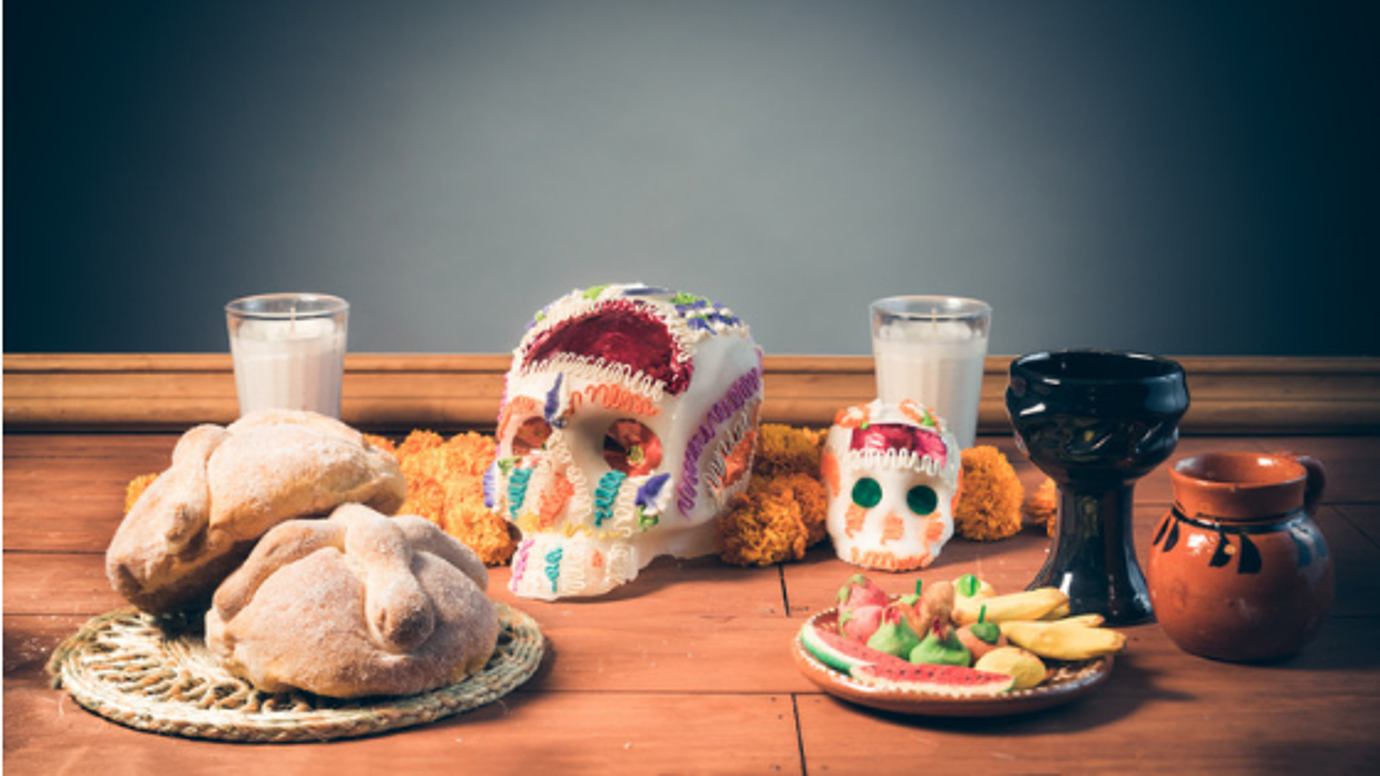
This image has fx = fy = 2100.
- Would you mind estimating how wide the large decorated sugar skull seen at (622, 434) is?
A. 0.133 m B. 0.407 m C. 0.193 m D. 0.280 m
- A. 0.133 m
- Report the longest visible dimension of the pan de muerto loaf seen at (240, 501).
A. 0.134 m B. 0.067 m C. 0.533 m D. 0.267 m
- A. 0.134 m
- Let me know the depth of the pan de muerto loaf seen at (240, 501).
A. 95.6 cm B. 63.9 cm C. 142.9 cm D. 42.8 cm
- A. 95.6 cm
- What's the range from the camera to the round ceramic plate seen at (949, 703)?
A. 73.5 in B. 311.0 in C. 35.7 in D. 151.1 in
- C. 35.7 in
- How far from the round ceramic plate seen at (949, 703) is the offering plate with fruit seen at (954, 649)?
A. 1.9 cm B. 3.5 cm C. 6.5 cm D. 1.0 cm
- B. 3.5 cm
